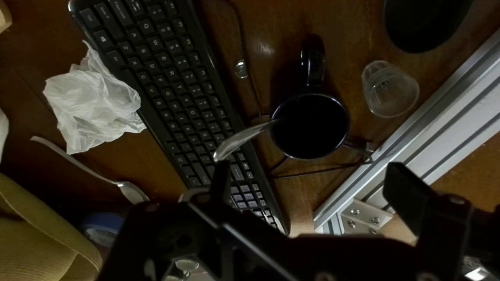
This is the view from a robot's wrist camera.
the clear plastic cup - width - 6.5 centimeters
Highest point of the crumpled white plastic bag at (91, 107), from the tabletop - 3.0 centimeters
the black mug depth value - 32.5 centimeters
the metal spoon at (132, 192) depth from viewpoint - 49.3 centimeters
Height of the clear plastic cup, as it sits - 6.3 centimeters
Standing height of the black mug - 9.7 centimeters
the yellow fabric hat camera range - 44.5 centimeters
